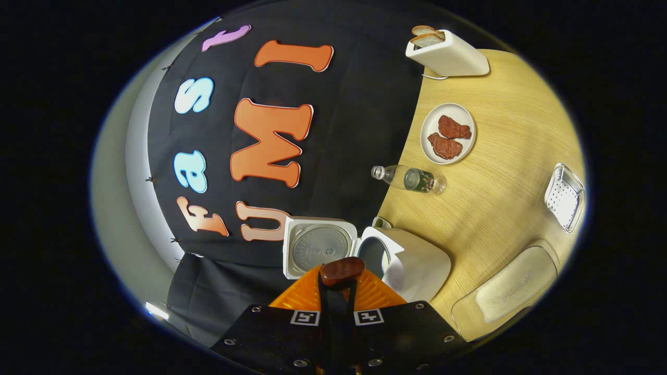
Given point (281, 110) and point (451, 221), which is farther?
point (281, 110)

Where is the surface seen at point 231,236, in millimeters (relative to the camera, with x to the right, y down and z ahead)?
(-603, 299, 797)

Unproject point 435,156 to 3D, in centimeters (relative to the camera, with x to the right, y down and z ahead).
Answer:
(28.6, -11.3, 40.6)

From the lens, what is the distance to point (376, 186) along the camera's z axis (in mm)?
725

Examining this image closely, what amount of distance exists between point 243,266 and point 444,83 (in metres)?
1.48

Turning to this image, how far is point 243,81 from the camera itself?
0.41m

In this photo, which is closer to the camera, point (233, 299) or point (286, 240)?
point (286, 240)

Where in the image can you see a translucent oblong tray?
(508, 289)

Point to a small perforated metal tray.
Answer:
[565,197]

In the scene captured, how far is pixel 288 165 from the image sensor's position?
2.041 ft

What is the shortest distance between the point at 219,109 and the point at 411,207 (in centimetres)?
83.3

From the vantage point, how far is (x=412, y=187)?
35.7 centimetres

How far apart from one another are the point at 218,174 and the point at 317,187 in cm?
45.4

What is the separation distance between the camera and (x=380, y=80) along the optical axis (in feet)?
1.58

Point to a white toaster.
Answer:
(448, 54)

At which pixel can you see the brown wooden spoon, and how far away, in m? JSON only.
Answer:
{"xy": [341, 271], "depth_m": 0.100}

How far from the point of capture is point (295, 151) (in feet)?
1.95

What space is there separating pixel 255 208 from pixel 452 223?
764 mm

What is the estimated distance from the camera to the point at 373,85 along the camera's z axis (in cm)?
48.9

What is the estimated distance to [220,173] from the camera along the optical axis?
595 millimetres

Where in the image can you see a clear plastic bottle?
[411, 178]

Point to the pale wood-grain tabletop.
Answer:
(500, 208)

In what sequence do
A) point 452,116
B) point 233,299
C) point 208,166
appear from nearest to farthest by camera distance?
1. point 452,116
2. point 208,166
3. point 233,299
